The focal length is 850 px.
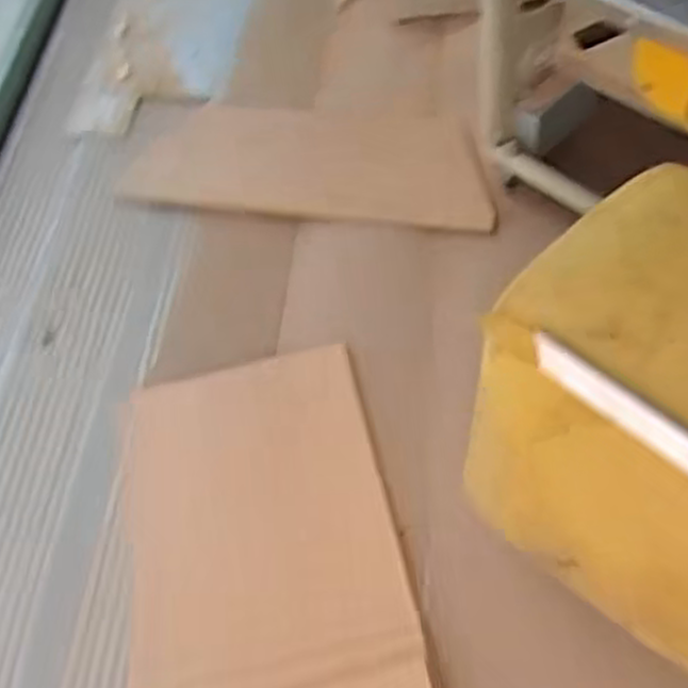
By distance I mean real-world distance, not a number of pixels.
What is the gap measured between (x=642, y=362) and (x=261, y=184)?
51.7cm

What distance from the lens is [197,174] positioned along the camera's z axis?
89.0cm

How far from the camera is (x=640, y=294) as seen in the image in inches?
18.10

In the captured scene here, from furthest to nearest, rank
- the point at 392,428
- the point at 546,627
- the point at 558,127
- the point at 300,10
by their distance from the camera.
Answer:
the point at 300,10 > the point at 558,127 > the point at 392,428 > the point at 546,627

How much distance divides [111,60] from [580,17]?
56.8cm

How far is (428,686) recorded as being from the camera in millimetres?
609

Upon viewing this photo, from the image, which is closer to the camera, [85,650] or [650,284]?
[650,284]

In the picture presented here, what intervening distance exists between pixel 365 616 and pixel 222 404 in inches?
8.12

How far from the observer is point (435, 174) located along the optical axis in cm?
86.0

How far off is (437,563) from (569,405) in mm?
239

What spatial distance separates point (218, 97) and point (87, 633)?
0.736 m

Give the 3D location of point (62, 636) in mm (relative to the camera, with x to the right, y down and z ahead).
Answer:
(-207, 212, 656)

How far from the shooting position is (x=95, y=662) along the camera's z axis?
636 mm

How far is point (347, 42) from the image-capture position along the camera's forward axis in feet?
3.653

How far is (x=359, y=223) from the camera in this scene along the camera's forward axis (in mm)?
838

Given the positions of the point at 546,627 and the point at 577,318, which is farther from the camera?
the point at 546,627

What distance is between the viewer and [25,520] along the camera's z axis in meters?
0.702

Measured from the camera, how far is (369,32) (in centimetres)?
110.7

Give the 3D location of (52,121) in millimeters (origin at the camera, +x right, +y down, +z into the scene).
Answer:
(-319, -244, 914)

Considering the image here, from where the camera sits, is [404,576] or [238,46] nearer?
[404,576]

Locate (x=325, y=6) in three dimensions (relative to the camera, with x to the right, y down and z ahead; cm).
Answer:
(-2.5, -44.1, 107.2)

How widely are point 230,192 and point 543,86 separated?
13.05 inches

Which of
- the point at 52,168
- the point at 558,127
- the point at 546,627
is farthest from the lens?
the point at 52,168
